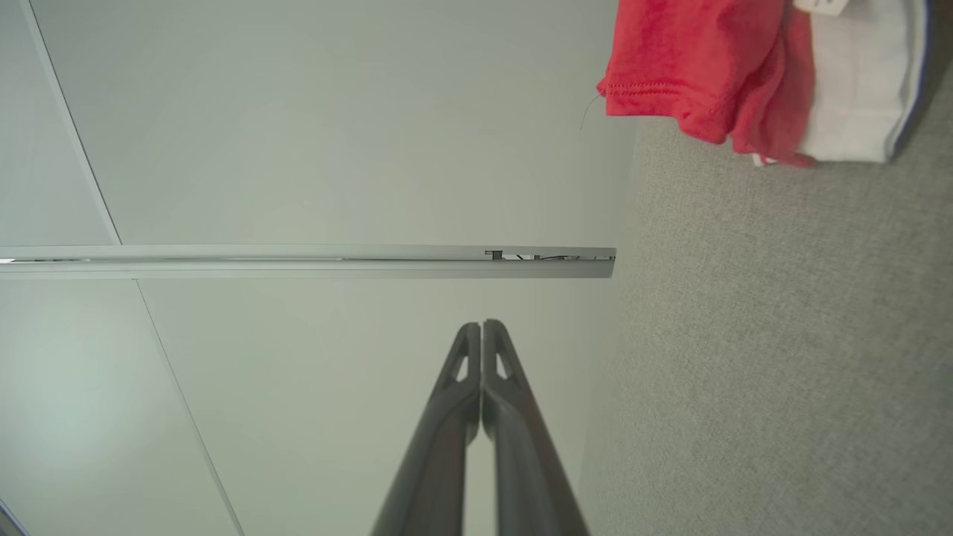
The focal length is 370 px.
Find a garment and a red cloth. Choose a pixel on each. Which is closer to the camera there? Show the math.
Garment: pixel (868, 42), depth ≈ 11.0 cm
Red cloth: pixel (709, 68), depth ≈ 15.0 cm
Comparison: 11.0 < 15.0
Closer to the camera: garment
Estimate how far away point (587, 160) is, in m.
0.65
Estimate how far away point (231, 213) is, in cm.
71.4
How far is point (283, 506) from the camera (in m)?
1.04
